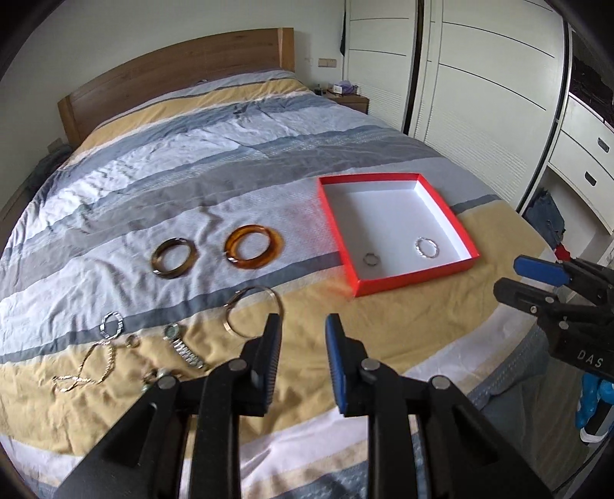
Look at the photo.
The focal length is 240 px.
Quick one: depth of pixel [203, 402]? 5.4cm, roughly.
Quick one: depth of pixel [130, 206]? 41.3cm, roughly.
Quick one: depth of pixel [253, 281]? 29.8cm, roughly.
